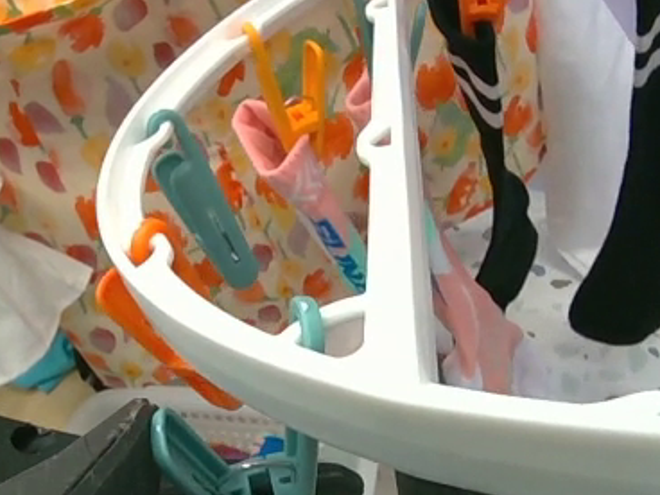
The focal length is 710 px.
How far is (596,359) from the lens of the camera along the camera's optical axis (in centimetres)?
61.4

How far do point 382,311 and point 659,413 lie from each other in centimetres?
4.7

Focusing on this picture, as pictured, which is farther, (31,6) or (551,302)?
(551,302)

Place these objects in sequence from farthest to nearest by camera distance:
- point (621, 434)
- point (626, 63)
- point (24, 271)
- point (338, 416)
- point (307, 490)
1. point (626, 63)
2. point (24, 271)
3. point (307, 490)
4. point (338, 416)
5. point (621, 434)

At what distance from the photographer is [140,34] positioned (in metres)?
0.419

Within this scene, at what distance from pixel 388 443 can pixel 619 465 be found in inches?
1.27

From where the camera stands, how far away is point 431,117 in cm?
51.8

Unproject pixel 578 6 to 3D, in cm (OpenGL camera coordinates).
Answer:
(17.8, 17.2, -54.3)

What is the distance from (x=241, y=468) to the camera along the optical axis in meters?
0.151

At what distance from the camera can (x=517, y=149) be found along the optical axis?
0.606 meters

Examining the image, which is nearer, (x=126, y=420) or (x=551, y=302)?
(x=126, y=420)

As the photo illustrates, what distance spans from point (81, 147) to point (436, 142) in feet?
0.824

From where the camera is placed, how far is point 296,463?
14.8 centimetres

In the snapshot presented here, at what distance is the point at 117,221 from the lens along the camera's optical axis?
16.6 centimetres

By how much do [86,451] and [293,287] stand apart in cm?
46.8

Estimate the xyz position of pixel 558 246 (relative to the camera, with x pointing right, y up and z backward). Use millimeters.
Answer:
(220, -1, -703)

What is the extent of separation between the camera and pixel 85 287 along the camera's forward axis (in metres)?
0.486

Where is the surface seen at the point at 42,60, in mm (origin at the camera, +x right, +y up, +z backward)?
(-164, 106, -402)

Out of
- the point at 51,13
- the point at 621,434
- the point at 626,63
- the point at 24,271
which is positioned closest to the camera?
the point at 621,434

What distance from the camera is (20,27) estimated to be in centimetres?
36.5

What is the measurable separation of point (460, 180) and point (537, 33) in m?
0.118

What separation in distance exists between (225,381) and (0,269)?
1.168ft

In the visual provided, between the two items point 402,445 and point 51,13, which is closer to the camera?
point 402,445
